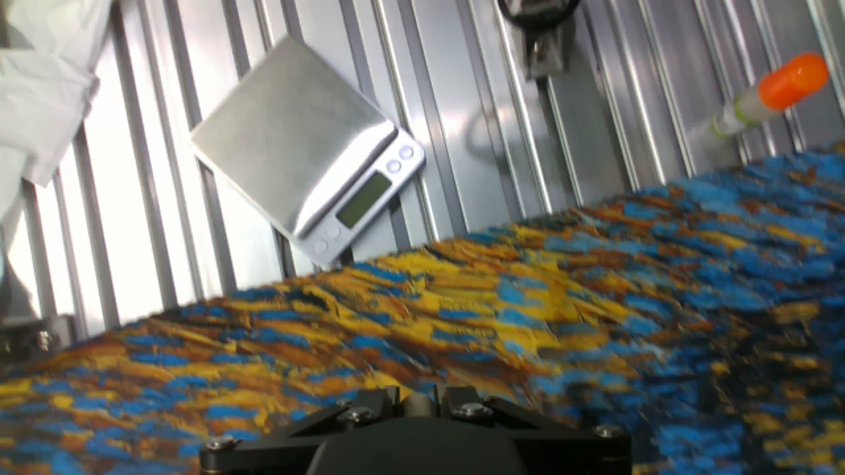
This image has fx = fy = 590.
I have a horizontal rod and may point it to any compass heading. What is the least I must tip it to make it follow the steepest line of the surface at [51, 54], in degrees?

4 deg

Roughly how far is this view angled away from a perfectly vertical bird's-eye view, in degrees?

6 deg

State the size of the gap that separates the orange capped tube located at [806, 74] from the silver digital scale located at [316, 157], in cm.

18.2cm

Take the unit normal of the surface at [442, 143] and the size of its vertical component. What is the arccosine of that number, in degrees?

0 deg

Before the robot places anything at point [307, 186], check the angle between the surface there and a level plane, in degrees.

2 deg

